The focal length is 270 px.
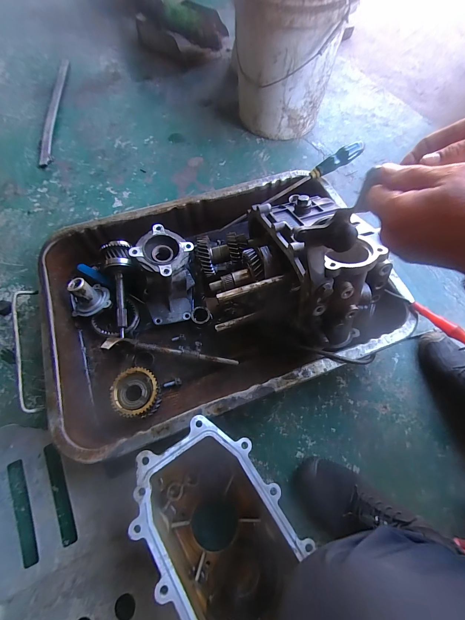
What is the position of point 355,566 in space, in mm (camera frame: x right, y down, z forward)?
(65, 135, 144)

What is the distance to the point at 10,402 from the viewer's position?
50.3cm

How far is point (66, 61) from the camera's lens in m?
0.948

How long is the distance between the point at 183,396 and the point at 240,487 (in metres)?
0.177

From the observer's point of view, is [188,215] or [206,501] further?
[188,215]

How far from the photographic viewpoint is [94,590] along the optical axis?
0.382 m

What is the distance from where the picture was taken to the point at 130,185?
73.7cm

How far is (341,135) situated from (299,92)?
0.207 metres

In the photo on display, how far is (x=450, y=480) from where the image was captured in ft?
1.552

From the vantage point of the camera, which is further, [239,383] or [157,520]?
[239,383]

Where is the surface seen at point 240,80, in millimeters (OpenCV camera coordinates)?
(22, -604, 719)

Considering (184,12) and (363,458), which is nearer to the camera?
(363,458)

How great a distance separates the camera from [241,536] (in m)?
0.413

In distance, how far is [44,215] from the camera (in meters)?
0.685

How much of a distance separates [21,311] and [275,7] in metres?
0.835

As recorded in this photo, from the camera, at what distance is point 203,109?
35.05 inches

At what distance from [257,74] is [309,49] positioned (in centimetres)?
12.8

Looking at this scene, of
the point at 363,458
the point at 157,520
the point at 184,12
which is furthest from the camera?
the point at 184,12

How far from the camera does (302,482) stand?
1.513 feet

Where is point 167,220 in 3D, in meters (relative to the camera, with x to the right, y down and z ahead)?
(-0.142, -0.195, 0.594)

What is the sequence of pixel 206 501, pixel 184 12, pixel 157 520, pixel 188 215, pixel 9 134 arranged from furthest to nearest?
pixel 184 12, pixel 9 134, pixel 188 215, pixel 206 501, pixel 157 520

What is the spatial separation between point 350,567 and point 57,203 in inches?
33.73

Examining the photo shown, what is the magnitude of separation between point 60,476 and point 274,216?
0.577 m
